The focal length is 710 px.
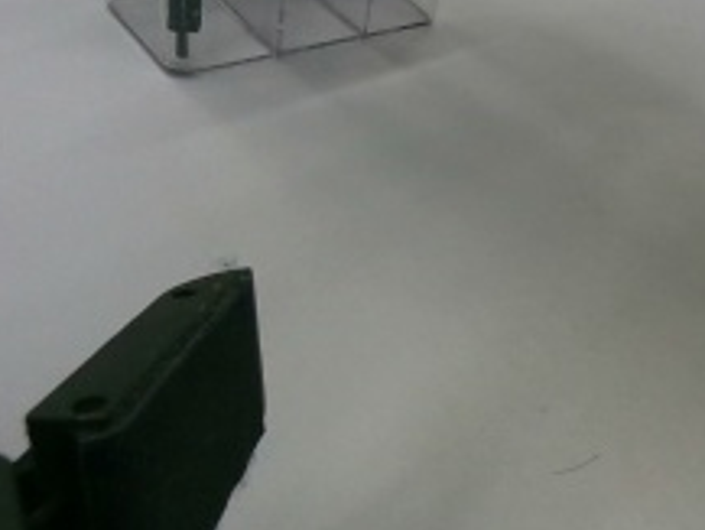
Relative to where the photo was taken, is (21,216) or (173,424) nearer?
(173,424)

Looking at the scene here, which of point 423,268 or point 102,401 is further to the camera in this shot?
point 423,268

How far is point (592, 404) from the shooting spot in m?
0.19

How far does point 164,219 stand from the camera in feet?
0.71

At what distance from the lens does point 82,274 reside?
200mm

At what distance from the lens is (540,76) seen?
308 mm

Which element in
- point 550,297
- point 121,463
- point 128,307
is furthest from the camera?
point 550,297

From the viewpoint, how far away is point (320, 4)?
277 mm

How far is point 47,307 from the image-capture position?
0.19m

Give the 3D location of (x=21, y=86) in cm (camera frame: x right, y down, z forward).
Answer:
(-10.6, -5.9, 25.0)

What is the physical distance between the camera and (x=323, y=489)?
165 mm

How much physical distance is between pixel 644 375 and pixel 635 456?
2.9cm

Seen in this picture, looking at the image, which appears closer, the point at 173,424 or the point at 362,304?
the point at 173,424

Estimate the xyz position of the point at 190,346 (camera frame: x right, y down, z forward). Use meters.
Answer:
(-0.017, 0.009, 0.079)

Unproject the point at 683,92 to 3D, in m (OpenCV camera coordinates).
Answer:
(0.159, -0.083, 0.317)

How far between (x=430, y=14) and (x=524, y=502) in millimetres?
230

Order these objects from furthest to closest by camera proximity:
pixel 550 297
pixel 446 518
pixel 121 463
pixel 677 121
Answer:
pixel 677 121, pixel 550 297, pixel 446 518, pixel 121 463

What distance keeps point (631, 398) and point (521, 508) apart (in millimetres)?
51

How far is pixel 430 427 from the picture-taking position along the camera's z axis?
0.585ft

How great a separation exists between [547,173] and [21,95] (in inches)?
7.08

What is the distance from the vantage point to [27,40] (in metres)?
0.27

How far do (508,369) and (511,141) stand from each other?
0.359 feet

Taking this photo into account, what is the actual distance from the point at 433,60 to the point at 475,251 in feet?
0.38
